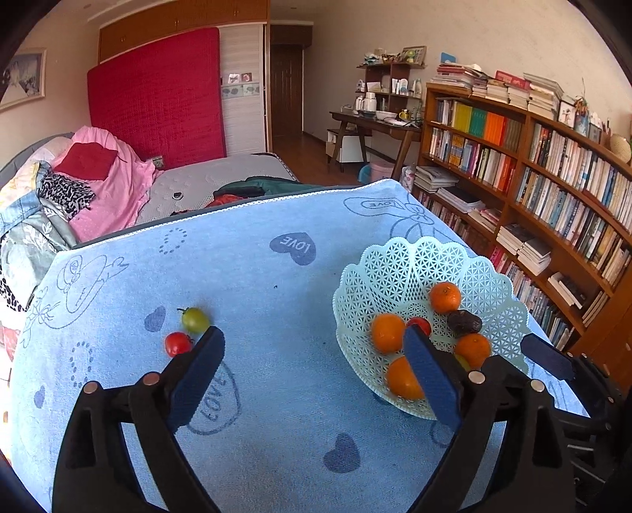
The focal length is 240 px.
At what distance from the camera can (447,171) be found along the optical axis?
1.515m

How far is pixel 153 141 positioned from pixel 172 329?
9.655 ft

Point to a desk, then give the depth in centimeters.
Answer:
(375, 122), 162.0 centimeters

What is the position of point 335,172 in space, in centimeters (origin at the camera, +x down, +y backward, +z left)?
(-103.7, -272.9, -25.4)

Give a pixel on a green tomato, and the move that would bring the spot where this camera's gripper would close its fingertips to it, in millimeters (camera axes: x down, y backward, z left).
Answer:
[194, 320], offset (27, -94, 122)

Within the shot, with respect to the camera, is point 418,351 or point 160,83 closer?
point 418,351

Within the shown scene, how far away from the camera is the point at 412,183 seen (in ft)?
5.597

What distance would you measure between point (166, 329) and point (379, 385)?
0.230 meters

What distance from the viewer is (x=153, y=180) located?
1599mm

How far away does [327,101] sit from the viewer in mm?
3352

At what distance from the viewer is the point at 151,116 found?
1.960 metres

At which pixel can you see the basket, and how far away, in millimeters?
[395,268], 279 millimeters

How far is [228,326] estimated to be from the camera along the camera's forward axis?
246 millimetres

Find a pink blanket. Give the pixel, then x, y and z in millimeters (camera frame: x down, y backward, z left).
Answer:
(115,186), at (-447, -1044, 1188)

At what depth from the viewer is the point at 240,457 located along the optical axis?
0.477 ft

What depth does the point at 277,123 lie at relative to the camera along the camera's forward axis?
456.2cm

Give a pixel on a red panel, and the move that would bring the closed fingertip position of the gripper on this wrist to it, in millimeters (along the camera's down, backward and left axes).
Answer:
(158, 95), offset (-1912, -1721, 1758)

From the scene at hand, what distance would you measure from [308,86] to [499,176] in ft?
14.291

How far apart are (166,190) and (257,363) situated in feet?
5.363

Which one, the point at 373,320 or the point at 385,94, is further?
the point at 385,94

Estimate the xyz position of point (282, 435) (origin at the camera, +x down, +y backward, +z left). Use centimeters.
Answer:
(14.7, -16.4, 2.6)

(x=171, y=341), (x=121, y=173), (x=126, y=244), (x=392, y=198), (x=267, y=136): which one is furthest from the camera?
(x=267, y=136)

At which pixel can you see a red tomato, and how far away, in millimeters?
(177,343), 202 millimeters
